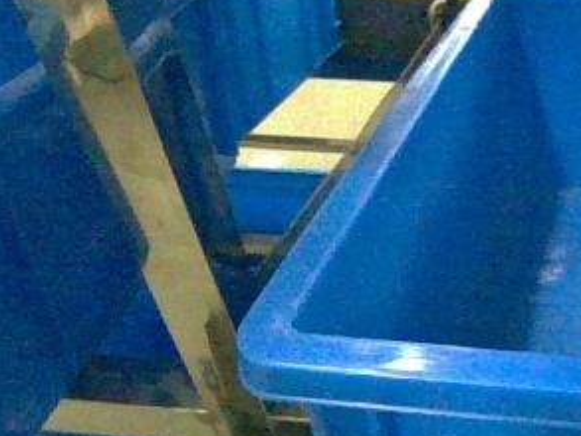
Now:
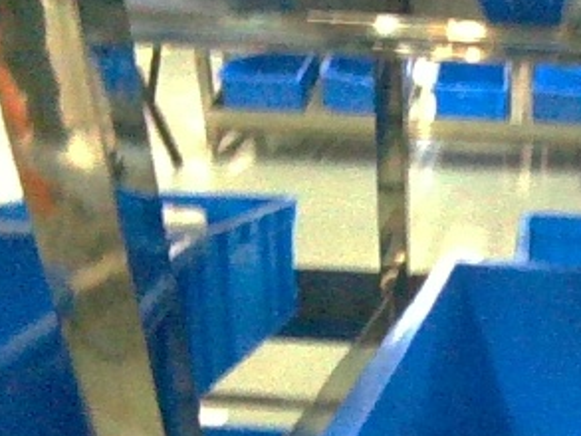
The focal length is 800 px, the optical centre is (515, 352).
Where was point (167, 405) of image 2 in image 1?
[176, 153]
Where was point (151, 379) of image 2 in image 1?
[155, 127]
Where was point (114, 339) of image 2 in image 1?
[111, 83]
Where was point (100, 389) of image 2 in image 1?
[109, 135]
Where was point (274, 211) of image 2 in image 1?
out of view
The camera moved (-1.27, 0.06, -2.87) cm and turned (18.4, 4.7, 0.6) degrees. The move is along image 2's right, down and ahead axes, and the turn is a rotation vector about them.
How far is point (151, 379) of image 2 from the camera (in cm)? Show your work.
In image 1: (155, 127)
Lens distortion: small
Corrected for the turn = (155, 127) rotated by (-18.4, -4.7, -0.6) degrees = (87, 390)
Disparity in x = 87 − 151 = -64 px
Pixels from centre = 87 − 515 = -428 px
Depth = (focal length × move right − pixels from centre × move ahead) ÷ disparity = (800 × (-1.27) − (-428) × (-2.87)) ÷ (-64) = (-1016 − 1228.36) ÷ (-64) = -2244.36 ÷ (-64) = 35.1 cm
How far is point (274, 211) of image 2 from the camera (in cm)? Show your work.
In image 1: out of view, so can't triangulate
Depth by eye ≈ 101.1 cm
